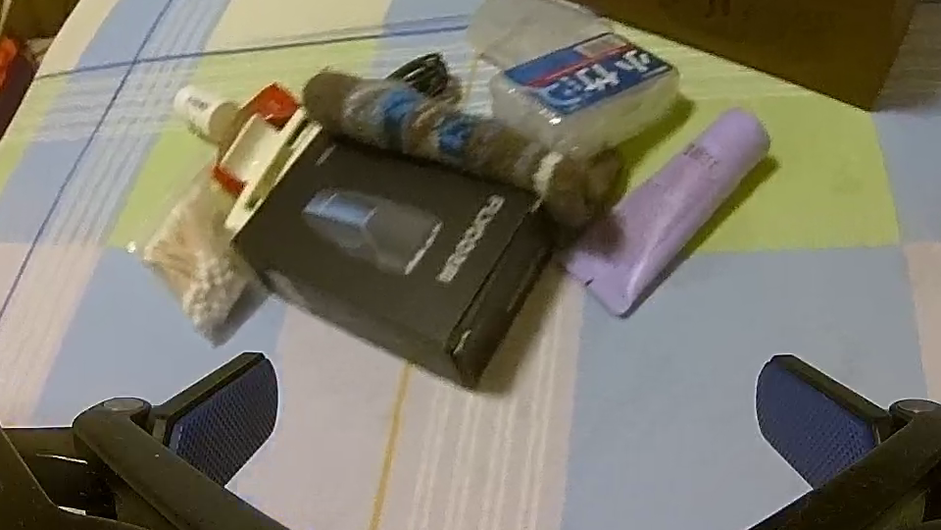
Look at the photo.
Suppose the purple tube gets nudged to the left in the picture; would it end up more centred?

yes

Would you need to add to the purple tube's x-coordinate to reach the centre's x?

no

